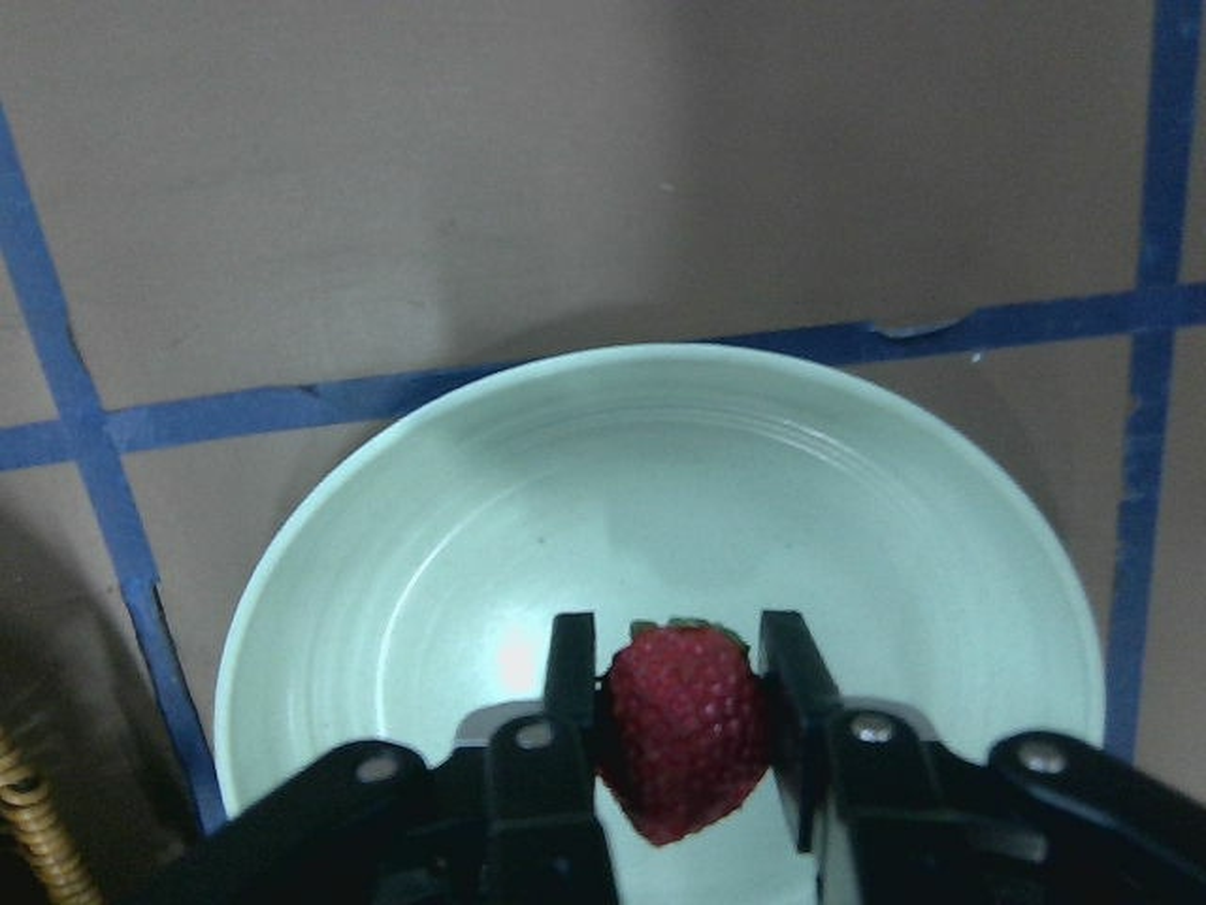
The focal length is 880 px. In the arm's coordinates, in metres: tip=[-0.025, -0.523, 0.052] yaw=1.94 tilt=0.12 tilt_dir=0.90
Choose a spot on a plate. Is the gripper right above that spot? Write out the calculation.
Plate: at (660, 481)
Where the gripper would land: (681, 664)
Error right in the picture ≈ 0.000 m
Error up in the picture ≈ 0.019 m
Picture right, in the arm's axes = (cos(yaw), sin(yaw)) = (cos(1.94), sin(1.94)) = (-0.361, 0.933)
Picture up, in the arm's axes = (-sin(yaw), cos(yaw)) = (-0.933, -0.361)
Move = error right × picture right + error up × picture up = 0.000 × (-0.361, 0.933) + 0.019 × (-0.933, -0.361) = (-0.018, -0.007) m
Goal = tip + move = (-0.025, -0.523) + (-0.018, -0.007) = (-0.043, -0.530) m
Distance to move = √((-0.018)² + (-0.007)²) = 0.019 m
Lined up (within 0.02 m)? 0.019 < 0.02, so yes
